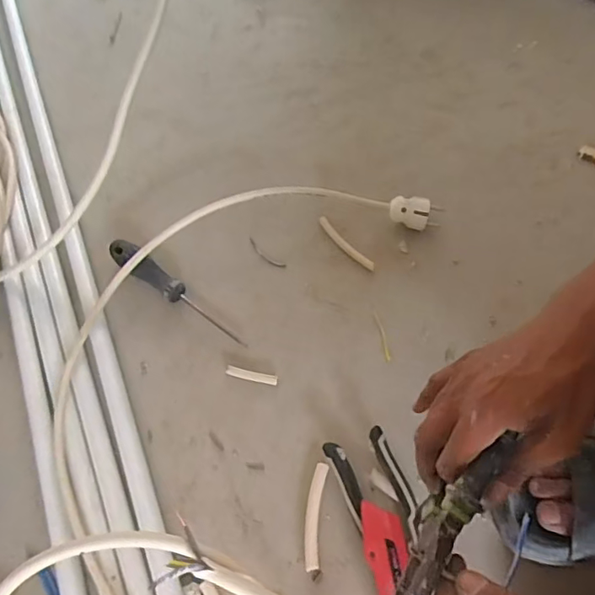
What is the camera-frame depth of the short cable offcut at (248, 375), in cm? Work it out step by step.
Edges: (225, 370), (277, 381)
Real size across the line of sight: about 5.4 cm
Apparent size = sqrt((277 - 225)^2 + (381 - 370)^2) = 53 px
Focal length: about 520 px
Depth = focal length * real size / apparent size = 520 * 5.4 / 53 = 53.0 cm
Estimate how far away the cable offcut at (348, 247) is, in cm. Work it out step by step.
Edges: (318, 219), (373, 271)
Real size across the line of sight: about 8.6 cm
Apparent size = sqrt((373 - 318)^2 + (271 - 219)^2) = 76 px
Depth = focal length * real size / apparent size = 520 * 8.6 / 76 = 58.8 cm
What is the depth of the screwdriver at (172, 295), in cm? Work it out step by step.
Edges: (108, 250), (244, 344)
Real size across the line of sight: about 17.9 cm
Apparent size = sqrt((244 - 108)^2 + (344 - 250)^2) = 165 px
Depth = focal length * real size / apparent size = 520 * 17.9 / 165 = 56.4 cm
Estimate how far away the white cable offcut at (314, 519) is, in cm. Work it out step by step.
Edges: (319, 462), (310, 574)
Real size across the line of sight: about 9.9 cm
Apparent size = sqrt((319 - 310)^2 + (574 - 462)^2) = 112 px
Depth = focal length * real size / apparent size = 520 * 9.9 / 112 = 46.0 cm
